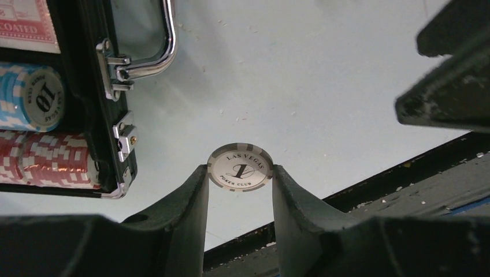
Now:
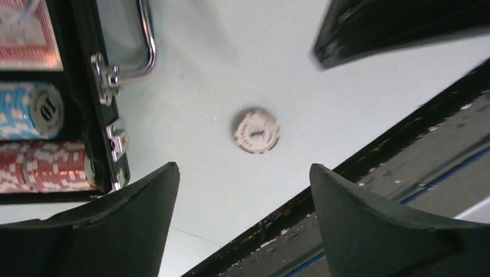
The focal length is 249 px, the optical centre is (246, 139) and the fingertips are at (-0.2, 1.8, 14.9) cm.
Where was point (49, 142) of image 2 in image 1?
[48, 134]
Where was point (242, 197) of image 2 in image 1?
[254, 199]
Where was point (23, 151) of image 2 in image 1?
[18, 143]
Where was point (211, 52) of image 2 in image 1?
[241, 45]
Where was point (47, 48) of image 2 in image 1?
[43, 26]
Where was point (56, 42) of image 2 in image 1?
[51, 21]
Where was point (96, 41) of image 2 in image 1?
[104, 25]
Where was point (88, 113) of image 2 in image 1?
[92, 110]
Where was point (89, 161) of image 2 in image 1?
[93, 161]
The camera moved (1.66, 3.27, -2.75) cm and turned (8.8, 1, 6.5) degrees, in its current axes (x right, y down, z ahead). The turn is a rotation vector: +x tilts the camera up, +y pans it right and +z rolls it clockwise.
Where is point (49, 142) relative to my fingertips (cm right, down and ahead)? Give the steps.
In image 1: (48, 134)
Lens distortion: small
With the camera's turn undone = (48, 134) rotated by (-8.8, -1, -6.5) degrees = (40, 196)
Shift in y = 196 - 142 = 54 px
Pixels from centre = 196 - 139 = 57 px
Depth = (focal length * move down - pixels from centre * move ahead) / shift = (249 * 3.27 - 57 * (-2.75)) / 54 = (814.23 - (-156.75)) / 54 = 970.98 / 54 = 18.0 cm
Right of the camera ≈ -14.4 cm
Down from the camera ≈ 0.2 cm
Offset = (right, down, depth) - fingertips = (-14.4, 0.2, 18.0) - (-0.2, 1.8, 14.9) = (-14.2, -1.6, 3.1) cm
Would the fingertips close on that exact spot? no
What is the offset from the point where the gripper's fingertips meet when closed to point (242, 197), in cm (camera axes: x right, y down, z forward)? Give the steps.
In image 1: (254, 199)
Lens distortion: small
With the camera's turn undone = (254, 199) rotated by (-8.8, -1, -6.5) degrees = (259, 240)
Shift in y = 240 - 197 = 43 px
Pixels from centre = 240 - 139 = 101 px
Depth = (focal length * move down - pixels from centre * move ahead) / shift = (249 * 3.27 - 101 * (-2.75)) / 43 = (814.23 - (-277.75)) / 43 = 1091.98 / 43 = 25.4 cm
Right of the camera = (x - centre x) * depth / focal length = (242 - 246) * 25.4 / 249 = -0.4 cm
Down from the camera = (y - centre y) * depth / focal length = (197 - 139) * 25.4 / 249 = 5.9 cm
Offset = (right, down, depth) - fingertips = (-0.4, 5.9, 25.4) - (-0.2, 1.8, 14.9) = (-0.2, 4.1, 10.5) cm
Would the fingertips close on that exact spot? no
